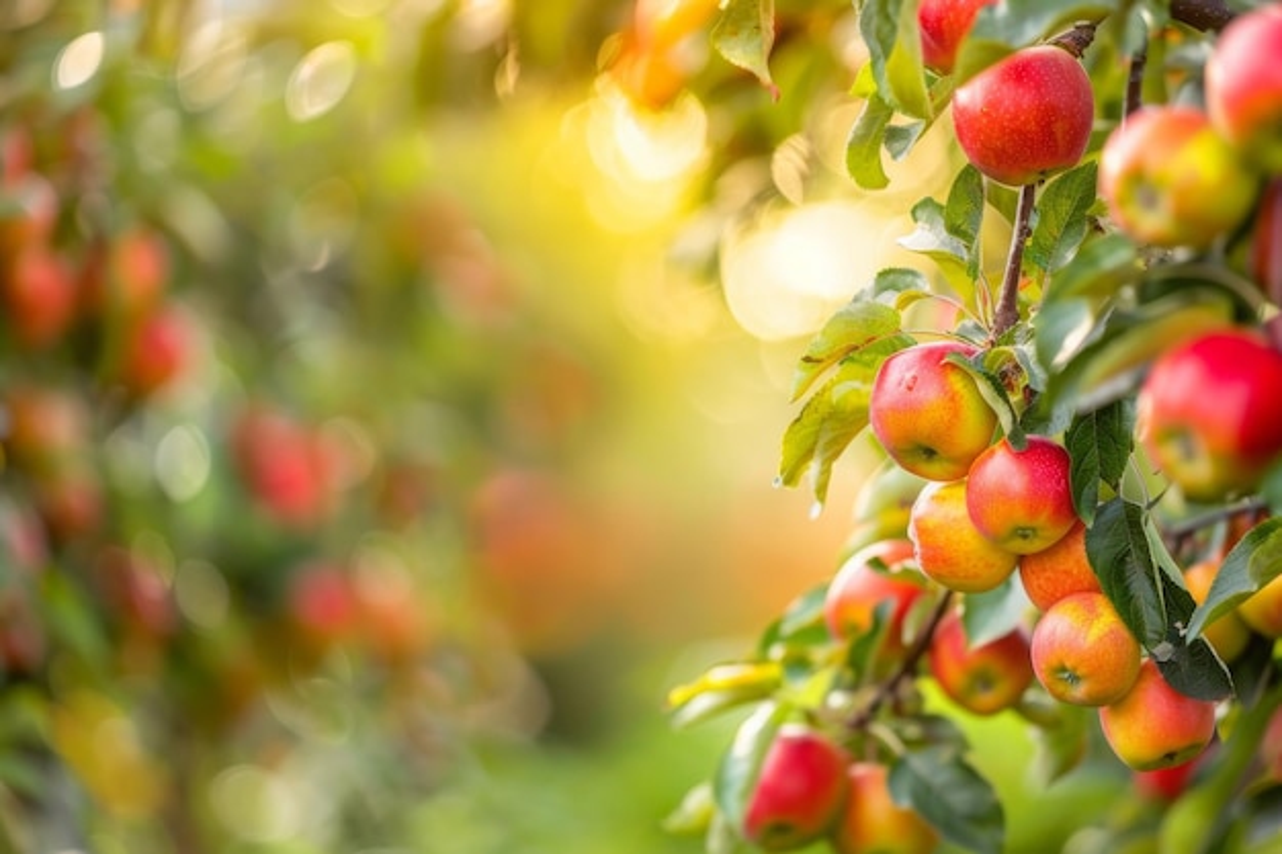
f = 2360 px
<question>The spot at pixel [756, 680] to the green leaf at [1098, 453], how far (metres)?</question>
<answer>Around 0.43 m.</answer>
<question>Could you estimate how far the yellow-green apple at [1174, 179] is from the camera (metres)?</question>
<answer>1.03 m from the camera.</answer>
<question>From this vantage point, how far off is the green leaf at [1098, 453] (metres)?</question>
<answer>Roughly 1.23 m from the viewpoint.</answer>
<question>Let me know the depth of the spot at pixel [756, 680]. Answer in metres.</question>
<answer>Around 1.60 m.</answer>
